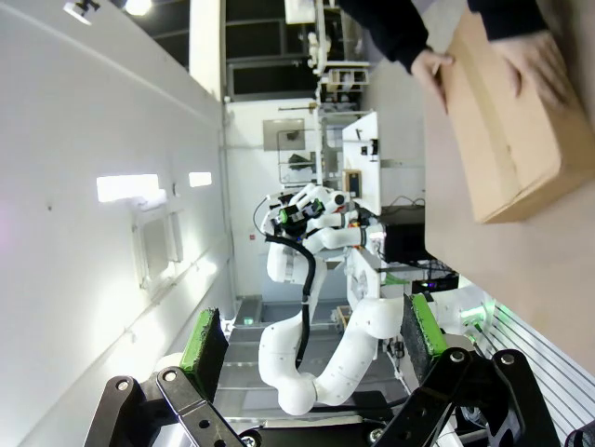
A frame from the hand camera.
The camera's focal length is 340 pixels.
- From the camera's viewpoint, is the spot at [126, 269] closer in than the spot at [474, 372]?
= no
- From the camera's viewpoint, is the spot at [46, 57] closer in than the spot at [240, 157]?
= yes
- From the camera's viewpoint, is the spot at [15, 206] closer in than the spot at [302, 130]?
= yes
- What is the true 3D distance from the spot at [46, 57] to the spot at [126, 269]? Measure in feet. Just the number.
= 5.6
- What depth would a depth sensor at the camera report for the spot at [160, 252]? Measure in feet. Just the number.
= 10.0
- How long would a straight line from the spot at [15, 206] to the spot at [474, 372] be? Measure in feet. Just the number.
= 6.4
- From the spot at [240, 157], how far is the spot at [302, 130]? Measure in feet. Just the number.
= 3.7
